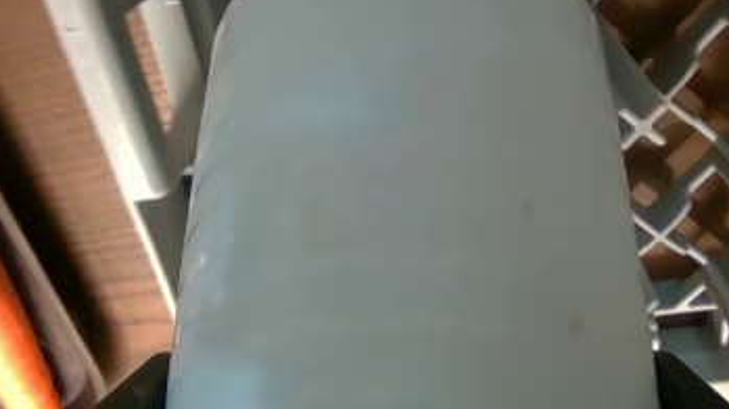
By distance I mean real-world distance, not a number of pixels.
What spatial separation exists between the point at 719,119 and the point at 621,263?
17.7 centimetres

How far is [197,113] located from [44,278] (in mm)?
147

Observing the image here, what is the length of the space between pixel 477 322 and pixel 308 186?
0.025 meters

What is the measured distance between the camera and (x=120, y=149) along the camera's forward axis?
144 mm

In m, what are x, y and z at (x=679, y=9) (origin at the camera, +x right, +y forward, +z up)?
(0.105, 0.212, 0.065)

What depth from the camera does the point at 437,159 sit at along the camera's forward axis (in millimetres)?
78

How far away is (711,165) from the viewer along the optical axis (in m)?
0.225

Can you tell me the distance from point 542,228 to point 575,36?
0.034 metres

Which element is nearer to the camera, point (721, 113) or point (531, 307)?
point (531, 307)

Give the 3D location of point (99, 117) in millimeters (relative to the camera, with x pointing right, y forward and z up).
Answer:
(-53, 141, 18)

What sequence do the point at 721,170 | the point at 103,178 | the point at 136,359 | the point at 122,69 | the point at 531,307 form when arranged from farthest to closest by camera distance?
1. the point at 136,359
2. the point at 103,178
3. the point at 721,170
4. the point at 122,69
5. the point at 531,307

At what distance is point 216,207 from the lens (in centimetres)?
8.8

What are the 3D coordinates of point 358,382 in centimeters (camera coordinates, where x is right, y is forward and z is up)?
(0.0, 7.0, -1.8)

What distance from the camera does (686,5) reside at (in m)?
0.211

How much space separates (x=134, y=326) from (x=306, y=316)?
0.253 meters

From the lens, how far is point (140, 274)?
29.1cm

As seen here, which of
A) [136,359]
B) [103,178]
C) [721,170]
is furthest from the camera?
[136,359]

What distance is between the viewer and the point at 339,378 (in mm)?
71

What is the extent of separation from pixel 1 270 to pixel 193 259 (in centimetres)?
22.3

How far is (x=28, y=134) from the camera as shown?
26.0 centimetres

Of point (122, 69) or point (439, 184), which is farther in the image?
point (122, 69)

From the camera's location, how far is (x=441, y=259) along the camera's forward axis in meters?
0.074
